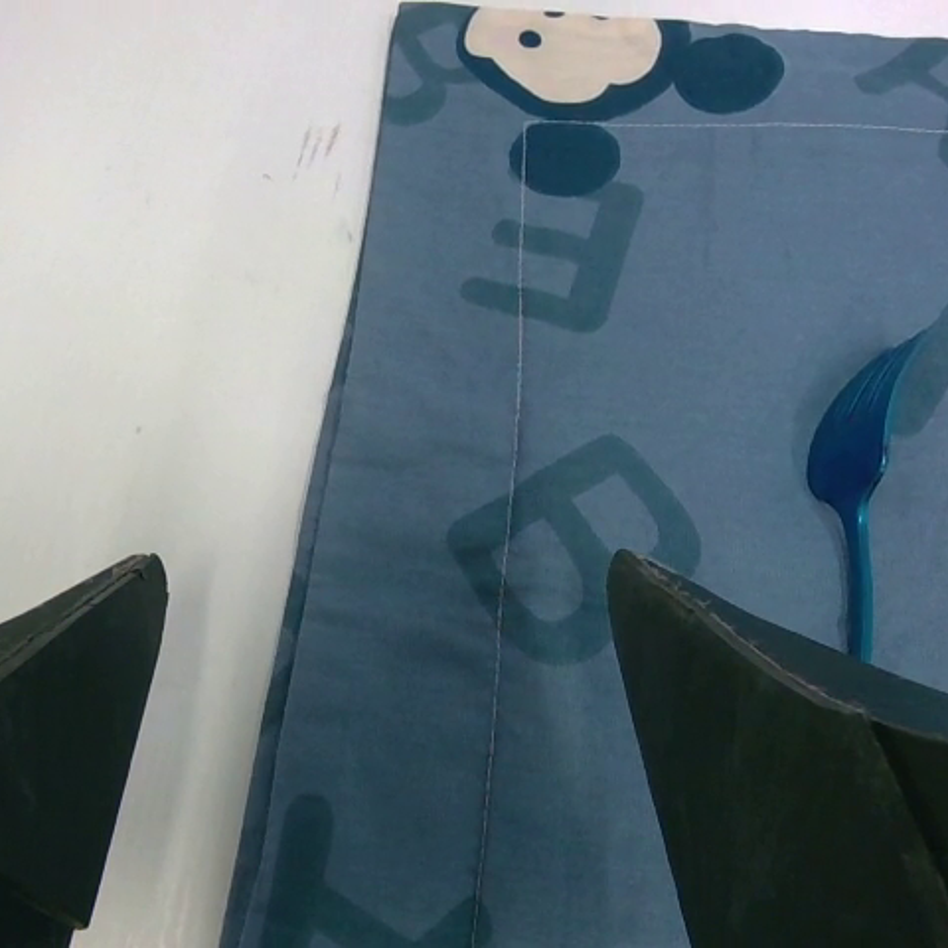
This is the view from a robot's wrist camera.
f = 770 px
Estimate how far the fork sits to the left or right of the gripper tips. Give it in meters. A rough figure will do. 0.11 metres right.
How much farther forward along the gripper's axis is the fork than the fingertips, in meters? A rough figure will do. 0.04 metres.
